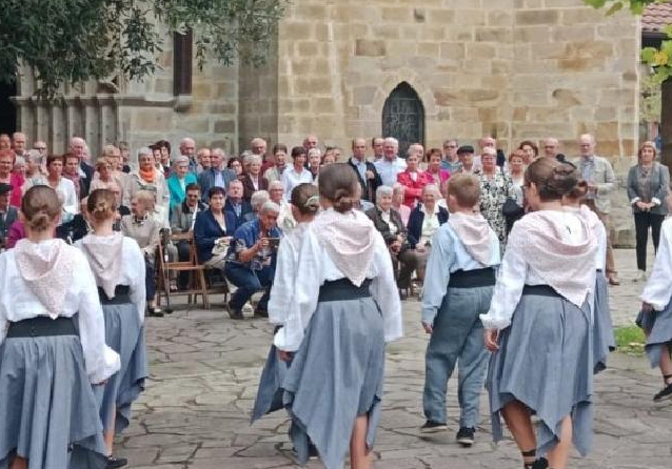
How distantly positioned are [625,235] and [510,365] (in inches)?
552

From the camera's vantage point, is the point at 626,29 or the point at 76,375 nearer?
the point at 76,375

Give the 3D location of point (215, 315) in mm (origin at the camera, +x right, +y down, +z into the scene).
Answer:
(-1266, 855, 13257)

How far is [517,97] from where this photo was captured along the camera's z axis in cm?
2035

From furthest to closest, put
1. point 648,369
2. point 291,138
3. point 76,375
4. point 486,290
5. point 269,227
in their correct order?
1. point 291,138
2. point 269,227
3. point 648,369
4. point 486,290
5. point 76,375

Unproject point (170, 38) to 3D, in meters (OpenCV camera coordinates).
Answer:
(-2.29, -2.71, 17.22)

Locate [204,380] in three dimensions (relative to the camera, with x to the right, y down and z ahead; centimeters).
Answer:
(-101, 112, 973)

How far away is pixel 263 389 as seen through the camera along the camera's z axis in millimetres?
7535

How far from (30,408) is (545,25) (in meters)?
15.9

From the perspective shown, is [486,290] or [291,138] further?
[291,138]

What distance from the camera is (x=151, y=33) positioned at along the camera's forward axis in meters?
9.82

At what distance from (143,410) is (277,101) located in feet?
29.9

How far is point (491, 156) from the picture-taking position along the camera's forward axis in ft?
46.2

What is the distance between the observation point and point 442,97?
19.8 meters

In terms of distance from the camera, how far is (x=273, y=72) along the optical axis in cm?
1730

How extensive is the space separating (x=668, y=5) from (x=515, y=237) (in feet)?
69.2

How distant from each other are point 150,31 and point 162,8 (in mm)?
597

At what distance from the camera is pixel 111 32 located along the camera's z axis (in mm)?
9464

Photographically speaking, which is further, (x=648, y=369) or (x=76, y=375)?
(x=648, y=369)

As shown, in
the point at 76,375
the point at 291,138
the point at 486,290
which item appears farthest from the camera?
the point at 291,138

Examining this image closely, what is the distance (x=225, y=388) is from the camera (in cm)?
941

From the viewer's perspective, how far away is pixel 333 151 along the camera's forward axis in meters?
15.4

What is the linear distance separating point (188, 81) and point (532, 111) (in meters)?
5.84
